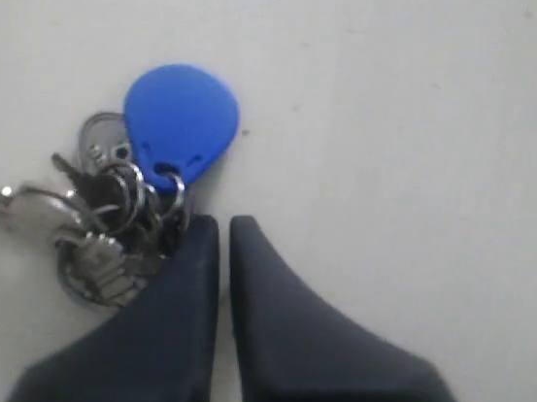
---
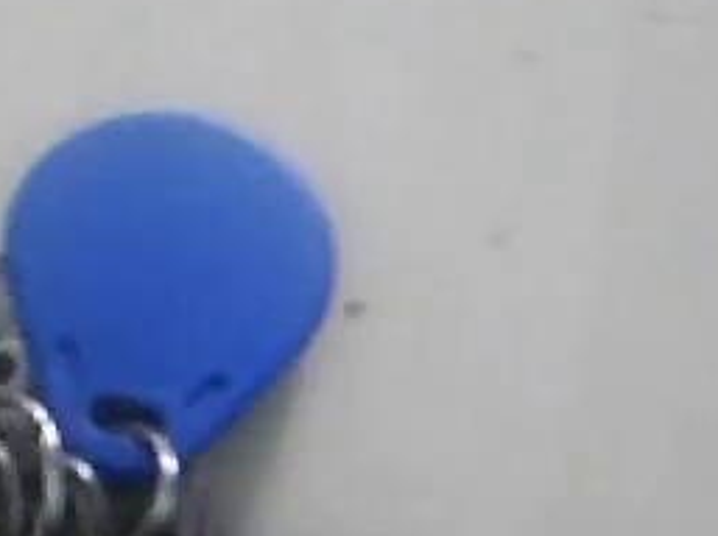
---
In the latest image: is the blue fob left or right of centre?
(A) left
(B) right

(A)

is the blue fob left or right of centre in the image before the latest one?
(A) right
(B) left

(B)

